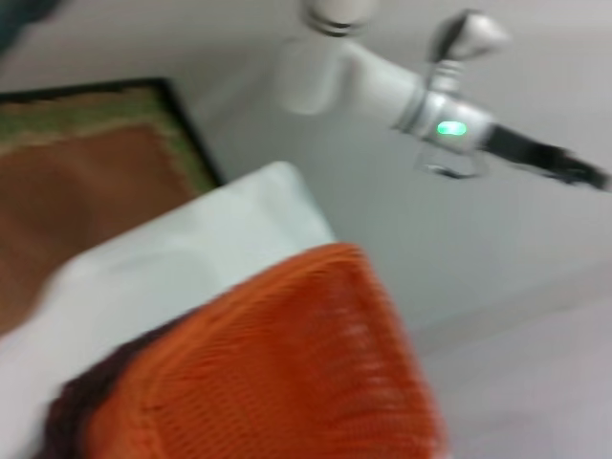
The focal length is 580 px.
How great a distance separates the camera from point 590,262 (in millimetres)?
1223

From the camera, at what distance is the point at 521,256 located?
1224 mm

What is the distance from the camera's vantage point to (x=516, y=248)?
1.211m

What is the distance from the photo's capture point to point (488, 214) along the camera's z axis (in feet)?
3.841

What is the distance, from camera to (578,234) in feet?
3.887

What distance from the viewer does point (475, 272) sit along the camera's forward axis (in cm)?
125.7

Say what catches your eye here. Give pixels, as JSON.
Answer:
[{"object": "orange basket", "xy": [288, 374]}]

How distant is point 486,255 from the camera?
122.9 centimetres

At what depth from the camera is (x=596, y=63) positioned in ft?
3.352
